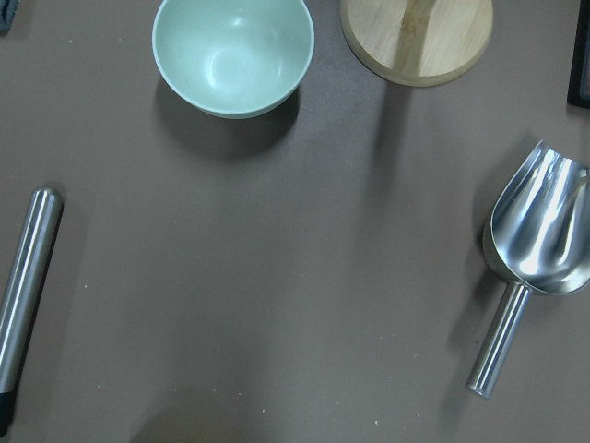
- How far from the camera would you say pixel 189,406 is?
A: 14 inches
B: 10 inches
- A
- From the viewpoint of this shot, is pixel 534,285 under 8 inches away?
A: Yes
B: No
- B
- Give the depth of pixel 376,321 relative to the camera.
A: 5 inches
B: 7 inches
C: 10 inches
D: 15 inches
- D
